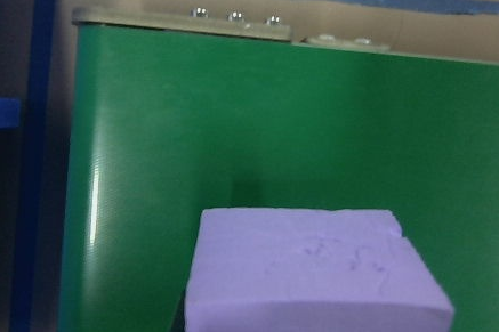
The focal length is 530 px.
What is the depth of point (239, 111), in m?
0.194
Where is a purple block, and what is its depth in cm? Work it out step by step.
Location: (313, 304)
Opposite edges: (186, 304), (450, 304)
Apparent size = 450 − 186 = 264 px
Actual size ≈ 6.1 cm
Depth = focal length × actual size / apparent size = 530 × 6.1 / 264 = 12.2 cm
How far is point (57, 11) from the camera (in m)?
0.254
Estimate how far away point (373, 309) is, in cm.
12.3
